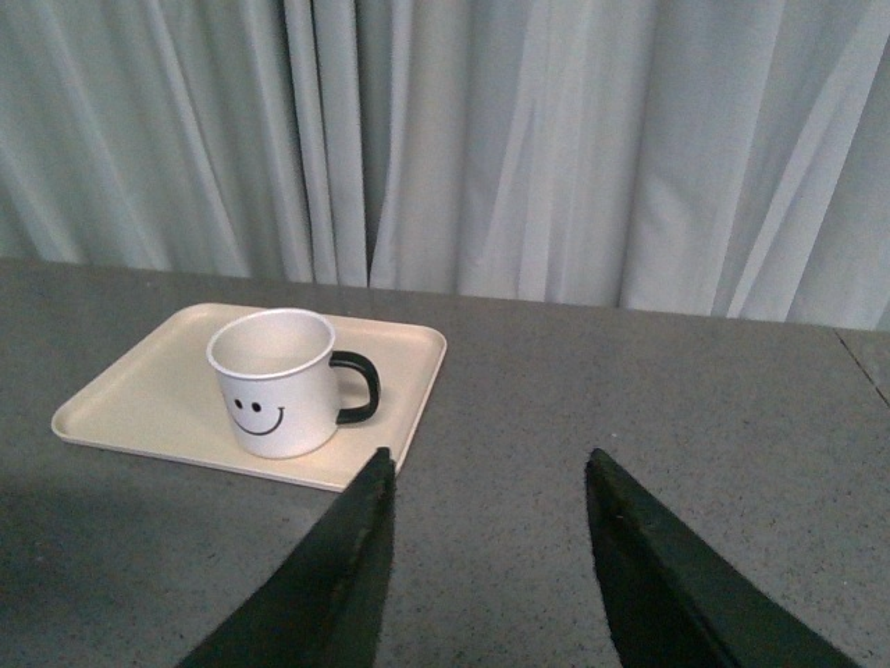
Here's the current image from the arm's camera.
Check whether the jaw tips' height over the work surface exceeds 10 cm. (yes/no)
Yes.
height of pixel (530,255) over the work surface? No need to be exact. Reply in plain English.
Its height is 6 cm.
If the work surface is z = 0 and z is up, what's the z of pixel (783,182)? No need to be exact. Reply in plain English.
It's 16 cm up.
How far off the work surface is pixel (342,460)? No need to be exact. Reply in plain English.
It's 0 cm up.
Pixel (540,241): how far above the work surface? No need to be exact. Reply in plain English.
Its height is 8 cm.
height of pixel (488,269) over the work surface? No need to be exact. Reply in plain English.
It's 4 cm up.
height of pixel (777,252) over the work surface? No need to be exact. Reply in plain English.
It's 9 cm up.
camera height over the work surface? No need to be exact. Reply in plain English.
It's 31 cm up.
